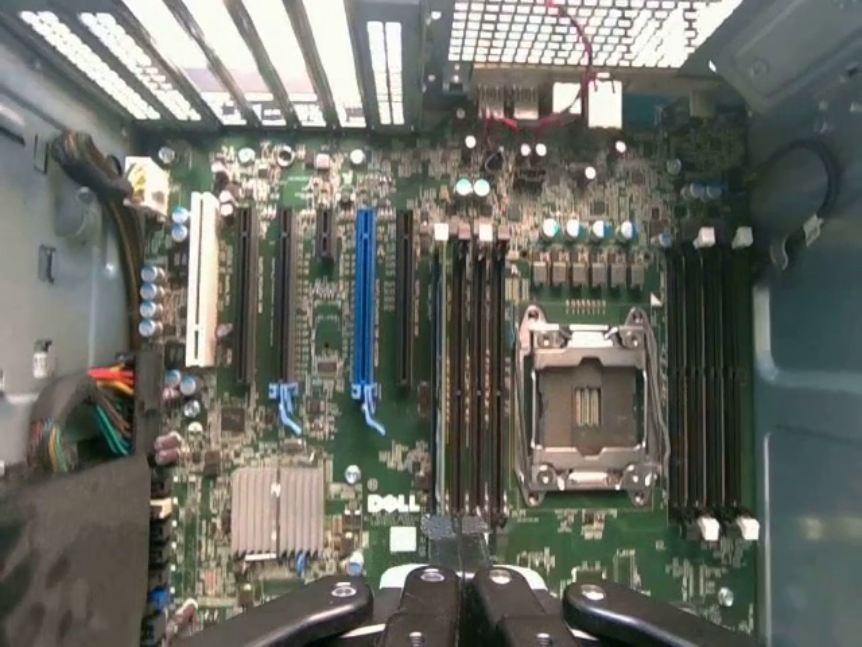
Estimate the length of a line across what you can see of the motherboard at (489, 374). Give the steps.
Real size ≈ 30.4 cm
Edge pixels: (166, 381), (749, 369)
Size in the image = √((749 − 166)² + (381 − 369)²) = 583 px
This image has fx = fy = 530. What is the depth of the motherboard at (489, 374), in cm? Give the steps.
Distance = focal length × real size ÷ size in the image = 530 × 30.4 ÷ 583 = 27.6 cm
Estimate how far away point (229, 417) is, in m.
0.271
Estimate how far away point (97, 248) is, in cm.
24.7
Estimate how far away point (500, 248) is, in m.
0.270
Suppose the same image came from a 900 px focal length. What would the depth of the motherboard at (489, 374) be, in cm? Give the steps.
Distance = focal length × real size ÷ size in the image = 900 × 30.4 ÷ 583 = 46.9 cm
